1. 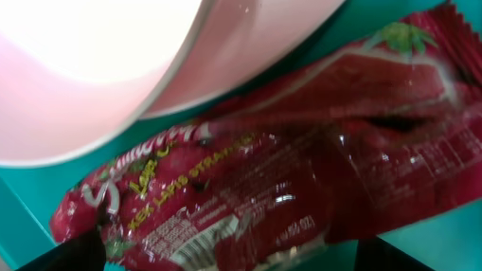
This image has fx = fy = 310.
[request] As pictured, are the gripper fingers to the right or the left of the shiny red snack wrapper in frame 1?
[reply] left
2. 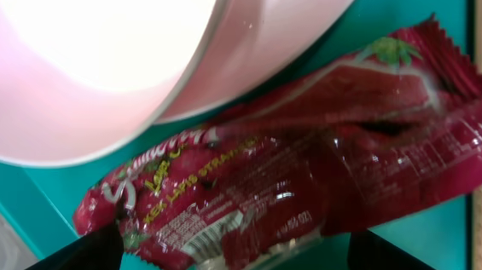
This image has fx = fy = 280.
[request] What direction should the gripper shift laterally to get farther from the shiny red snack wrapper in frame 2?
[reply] left
